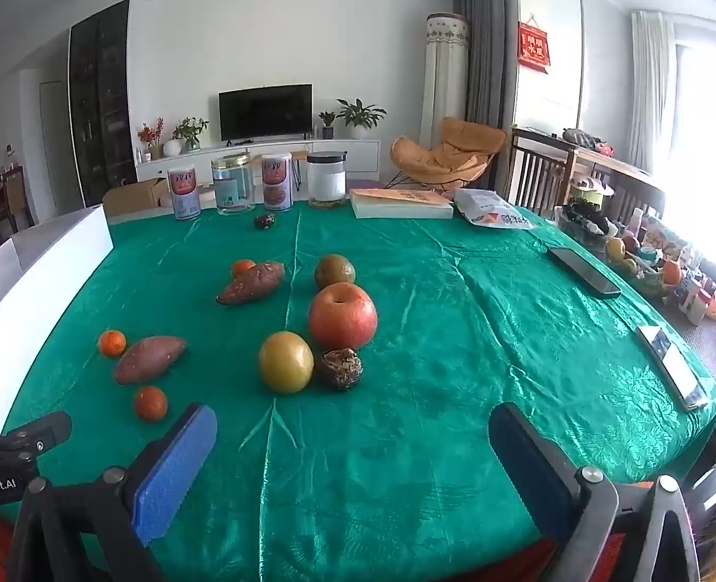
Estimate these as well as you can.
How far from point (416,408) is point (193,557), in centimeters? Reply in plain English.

Just about 21.5 centimetres.

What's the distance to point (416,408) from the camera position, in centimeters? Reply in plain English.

Somewhere near 26.0 centimetres.

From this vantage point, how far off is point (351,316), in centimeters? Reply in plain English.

Somewhere near 29.1 centimetres.

